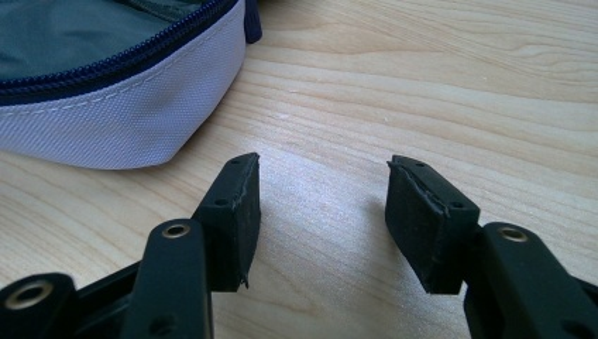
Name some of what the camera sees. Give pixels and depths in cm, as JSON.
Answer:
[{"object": "navy zipper", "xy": [120, 60], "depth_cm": 7.8}]

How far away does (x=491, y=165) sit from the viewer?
12.0 centimetres

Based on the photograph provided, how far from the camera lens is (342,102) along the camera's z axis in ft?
0.446

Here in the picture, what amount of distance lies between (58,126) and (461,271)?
0.357 ft

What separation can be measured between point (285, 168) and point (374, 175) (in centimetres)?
3.4

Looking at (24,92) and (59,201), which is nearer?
(24,92)

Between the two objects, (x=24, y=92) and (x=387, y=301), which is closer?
(x=24, y=92)

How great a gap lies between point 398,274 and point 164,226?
0.074m

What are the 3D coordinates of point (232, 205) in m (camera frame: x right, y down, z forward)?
(-0.015, 0.008, 0.068)

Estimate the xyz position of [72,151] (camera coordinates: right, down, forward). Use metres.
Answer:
(-0.068, -0.005, 0.092)

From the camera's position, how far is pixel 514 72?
0.477 feet

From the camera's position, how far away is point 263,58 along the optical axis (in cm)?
15.0

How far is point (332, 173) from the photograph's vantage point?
0.389 feet

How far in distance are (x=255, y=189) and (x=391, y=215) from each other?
0.150 ft

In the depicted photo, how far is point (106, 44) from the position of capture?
0.134 meters

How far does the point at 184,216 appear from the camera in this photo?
4.32 inches

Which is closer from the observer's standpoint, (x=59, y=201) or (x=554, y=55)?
(x=59, y=201)

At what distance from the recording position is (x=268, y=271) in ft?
0.329
